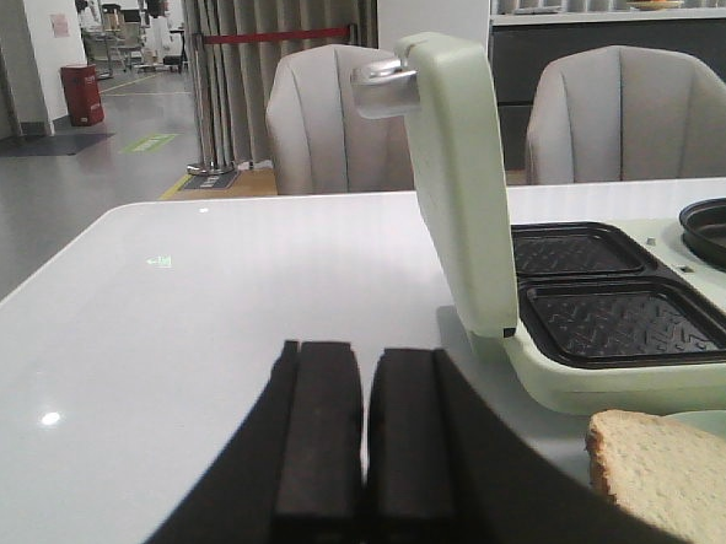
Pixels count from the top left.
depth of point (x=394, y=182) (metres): 1.746
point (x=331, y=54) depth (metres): 1.702
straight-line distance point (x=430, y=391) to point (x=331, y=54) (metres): 1.727
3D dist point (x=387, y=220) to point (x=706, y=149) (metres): 0.870
